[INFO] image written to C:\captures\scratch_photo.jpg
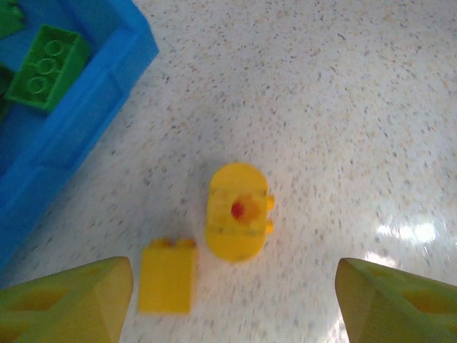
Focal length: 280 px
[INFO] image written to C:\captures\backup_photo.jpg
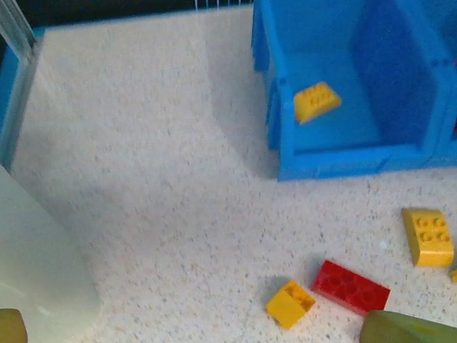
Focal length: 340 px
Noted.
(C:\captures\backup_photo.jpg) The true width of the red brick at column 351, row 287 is 0.03m.
